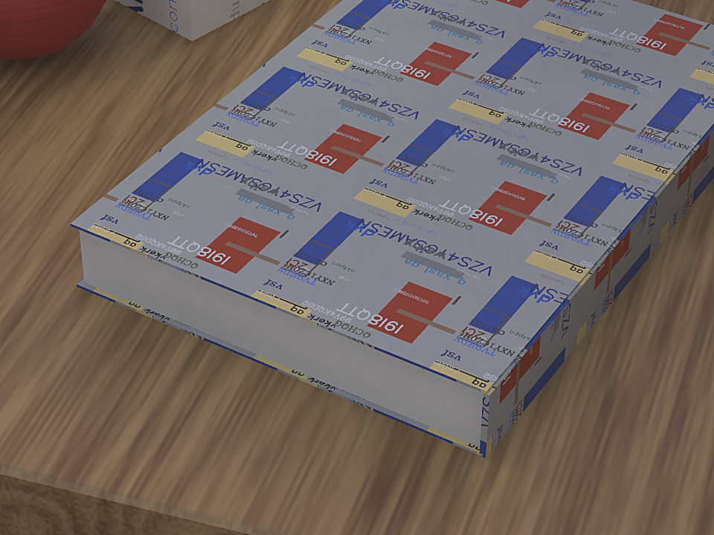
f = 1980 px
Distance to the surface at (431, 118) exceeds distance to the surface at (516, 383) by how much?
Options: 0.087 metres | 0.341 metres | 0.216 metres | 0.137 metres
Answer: 0.087 metres
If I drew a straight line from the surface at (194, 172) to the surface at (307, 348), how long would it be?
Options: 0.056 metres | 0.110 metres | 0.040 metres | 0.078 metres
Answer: 0.078 metres
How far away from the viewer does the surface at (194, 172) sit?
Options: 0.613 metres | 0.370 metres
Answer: 0.613 metres
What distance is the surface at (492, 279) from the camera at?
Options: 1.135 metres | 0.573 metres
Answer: 0.573 metres
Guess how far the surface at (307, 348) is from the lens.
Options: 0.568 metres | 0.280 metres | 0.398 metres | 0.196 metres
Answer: 0.568 metres
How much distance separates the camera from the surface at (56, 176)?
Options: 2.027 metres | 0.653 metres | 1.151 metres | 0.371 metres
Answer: 0.653 metres
